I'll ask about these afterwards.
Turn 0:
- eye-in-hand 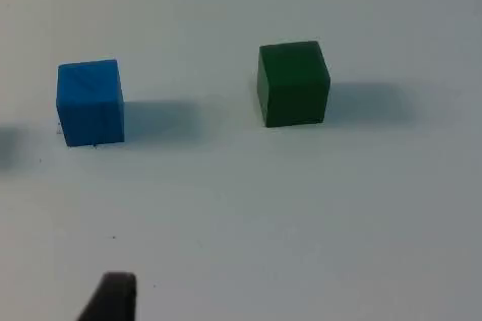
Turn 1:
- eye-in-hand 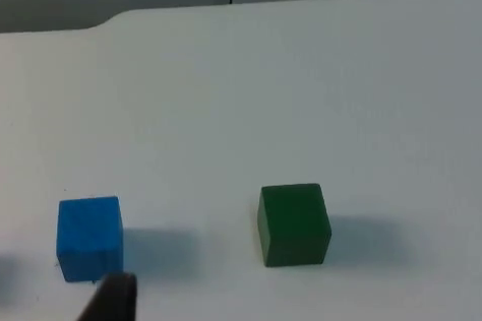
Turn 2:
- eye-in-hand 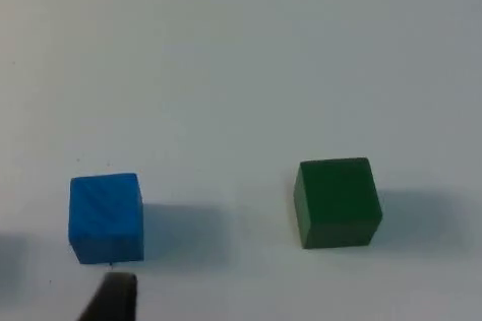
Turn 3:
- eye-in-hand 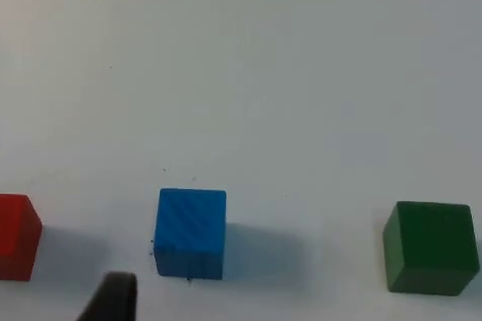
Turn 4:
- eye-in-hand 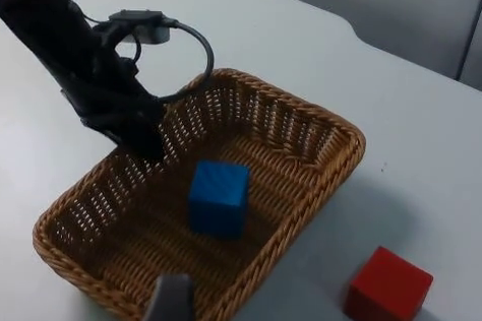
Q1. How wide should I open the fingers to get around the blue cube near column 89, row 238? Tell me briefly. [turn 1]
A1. Close to 5.3cm.

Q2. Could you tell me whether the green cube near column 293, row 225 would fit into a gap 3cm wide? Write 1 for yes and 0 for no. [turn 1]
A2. 0

